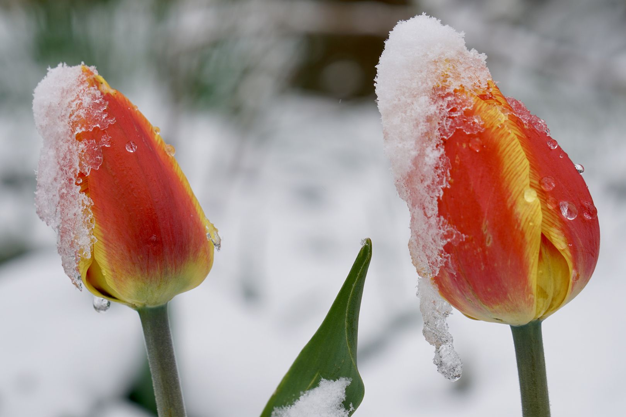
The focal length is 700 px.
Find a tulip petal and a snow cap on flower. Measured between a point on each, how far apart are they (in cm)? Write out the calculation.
Tulip petal: pixel (491, 219), depth: about 15.4 cm
Snow cap on flower: pixel (421, 149), depth: about 15.5 cm
Difference in the image plane: about 2.2 cm
Depth difference = 15.5 - 15.4 = 0.1 cm
Straight-line distance = sqrt(difference in the image plane^2 + depth difference^2) = sqrt(2.2^2 + 0.1^2) = 2.2 cm
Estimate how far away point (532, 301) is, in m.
0.159
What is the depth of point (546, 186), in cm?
16.1
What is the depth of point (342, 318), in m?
0.170
